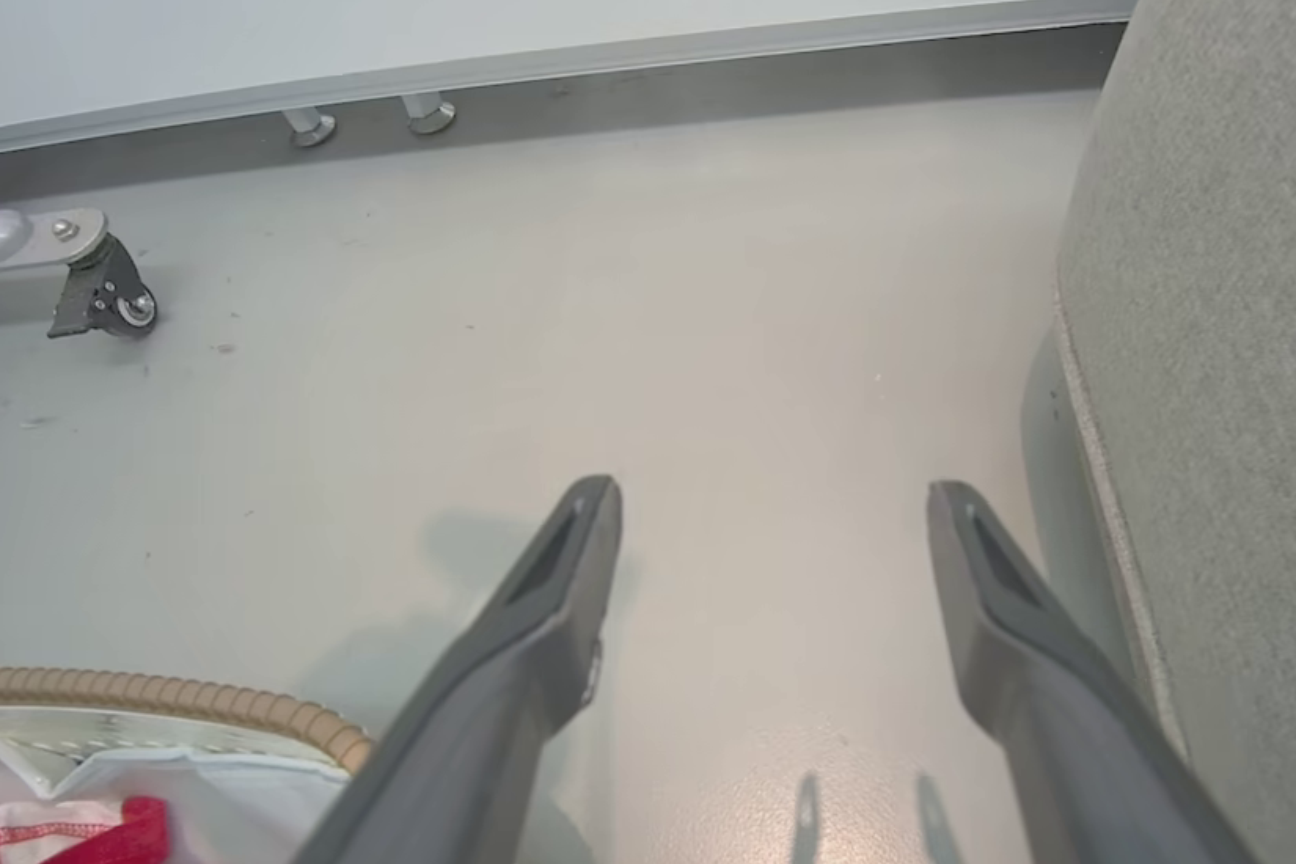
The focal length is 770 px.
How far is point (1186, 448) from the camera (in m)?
0.20
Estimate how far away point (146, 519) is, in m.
0.46
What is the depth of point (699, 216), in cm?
52.6
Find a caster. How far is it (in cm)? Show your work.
Pixel: (106, 296)
Edge pixels: (103, 330), (105, 235)
Apparent size = sqrt((105 - 103)^2 + (330 - 235)^2) = 95 px
Physical size: about 6.2 cm
Depth = focal length * physical size / apparent size = 770 * 6.2 / 95 = 50.3 cm
